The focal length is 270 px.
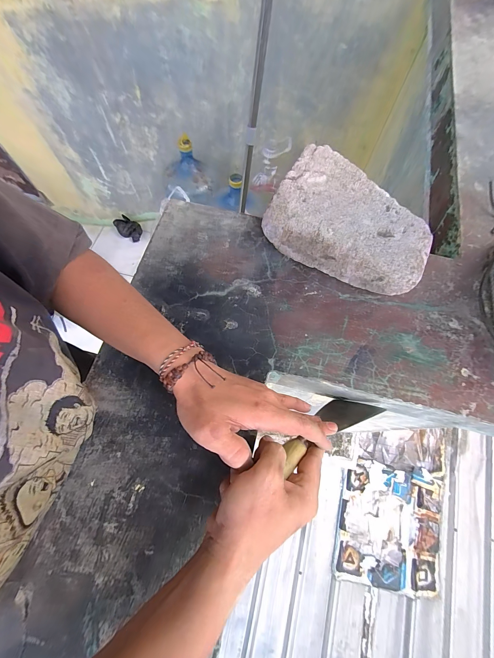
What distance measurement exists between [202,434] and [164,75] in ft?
4.687

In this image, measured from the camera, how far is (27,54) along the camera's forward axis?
38.60 inches

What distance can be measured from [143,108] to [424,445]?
267.8 centimetres

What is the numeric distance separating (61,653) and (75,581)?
4.8 cm

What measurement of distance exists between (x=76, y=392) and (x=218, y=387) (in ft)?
0.423

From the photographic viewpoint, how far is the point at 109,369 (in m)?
0.304

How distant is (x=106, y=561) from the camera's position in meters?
0.230

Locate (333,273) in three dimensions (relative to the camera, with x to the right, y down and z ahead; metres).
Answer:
(0.109, -0.067, 0.337)

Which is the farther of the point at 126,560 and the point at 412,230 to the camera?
the point at 412,230

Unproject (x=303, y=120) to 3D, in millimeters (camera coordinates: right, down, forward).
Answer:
(258, -939, 1274)

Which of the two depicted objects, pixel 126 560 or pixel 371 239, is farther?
pixel 371 239

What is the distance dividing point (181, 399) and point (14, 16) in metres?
1.413

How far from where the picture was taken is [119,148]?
4.218 ft

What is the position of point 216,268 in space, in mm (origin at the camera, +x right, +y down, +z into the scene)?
(-42, -78, 364)

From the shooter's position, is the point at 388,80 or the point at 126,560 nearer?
the point at 126,560

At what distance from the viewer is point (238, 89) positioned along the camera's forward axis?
1162 mm

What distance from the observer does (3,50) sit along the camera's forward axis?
3.181 ft

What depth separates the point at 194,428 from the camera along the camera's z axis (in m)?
0.199

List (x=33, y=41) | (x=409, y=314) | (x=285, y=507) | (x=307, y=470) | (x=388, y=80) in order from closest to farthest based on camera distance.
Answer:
(x=285, y=507) < (x=307, y=470) < (x=409, y=314) < (x=33, y=41) < (x=388, y=80)

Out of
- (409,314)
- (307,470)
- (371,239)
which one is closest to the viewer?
(307,470)

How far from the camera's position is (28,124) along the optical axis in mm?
1183

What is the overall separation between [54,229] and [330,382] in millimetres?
320

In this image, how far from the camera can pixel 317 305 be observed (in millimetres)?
342
